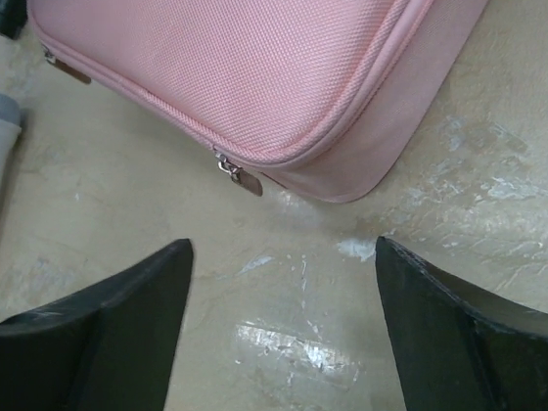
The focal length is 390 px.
Taking the point at (151, 78) as the reference, how far behind it is the point at (43, 215) in depth? In cm, please. Answer in a sentence. -> The additional distance from the camera to the point at (43, 215), beyond the point at (151, 78), is 17.2 centimetres.
Along the viewing direction, how far away is the point at (432, 60)? In cm, please. Answer in a sentence. -> Looking through the camera, the point at (432, 60) is about 18.6 centimetres away.
What distance is the point at (6, 287) from the camera at? In cm, please. Answer in a sentence. -> From the lens, the point at (6, 287) is about 36.3 centimetres away.
please estimate depth for the point at (346, 76)
In cm, please. Answer in a sentence. -> In camera coordinates, the point at (346, 76) has a depth of 14.4 centimetres.
Next: the point at (383, 265) or the point at (88, 120), which is closer to the camera? Answer in a sentence. -> Comparing the point at (383, 265) with the point at (88, 120), the nearer to the camera is the point at (383, 265).
